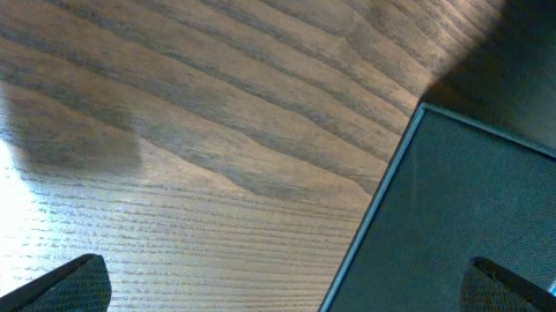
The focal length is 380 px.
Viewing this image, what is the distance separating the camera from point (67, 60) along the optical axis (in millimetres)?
107

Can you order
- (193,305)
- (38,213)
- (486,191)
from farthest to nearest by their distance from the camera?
(193,305)
(486,191)
(38,213)

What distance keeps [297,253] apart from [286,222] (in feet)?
0.07

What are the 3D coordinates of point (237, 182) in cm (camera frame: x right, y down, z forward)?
(-1.6, 1.0, 15.0)

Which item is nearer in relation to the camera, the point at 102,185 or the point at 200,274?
the point at 102,185

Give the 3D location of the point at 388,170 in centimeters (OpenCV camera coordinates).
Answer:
(5.5, 0.7, 18.5)

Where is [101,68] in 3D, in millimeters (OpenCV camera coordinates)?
(-53, -26, 112)

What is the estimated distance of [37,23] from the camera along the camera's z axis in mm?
100

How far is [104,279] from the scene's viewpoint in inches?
3.90

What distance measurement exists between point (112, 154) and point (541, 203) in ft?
0.48

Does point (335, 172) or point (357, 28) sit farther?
point (335, 172)

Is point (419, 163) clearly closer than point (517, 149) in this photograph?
No

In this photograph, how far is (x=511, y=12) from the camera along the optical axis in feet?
0.58

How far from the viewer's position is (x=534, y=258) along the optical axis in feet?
0.42

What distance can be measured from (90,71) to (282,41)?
6.3 cm

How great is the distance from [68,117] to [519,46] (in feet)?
0.69

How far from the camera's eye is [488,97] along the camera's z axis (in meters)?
0.20

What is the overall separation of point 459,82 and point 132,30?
15.1 centimetres

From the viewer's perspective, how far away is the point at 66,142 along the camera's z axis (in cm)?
11.6

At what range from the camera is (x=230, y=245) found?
6.39 inches

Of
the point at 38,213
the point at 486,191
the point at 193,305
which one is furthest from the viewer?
the point at 193,305

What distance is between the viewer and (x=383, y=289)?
177 millimetres

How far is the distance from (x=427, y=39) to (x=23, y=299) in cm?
16.5
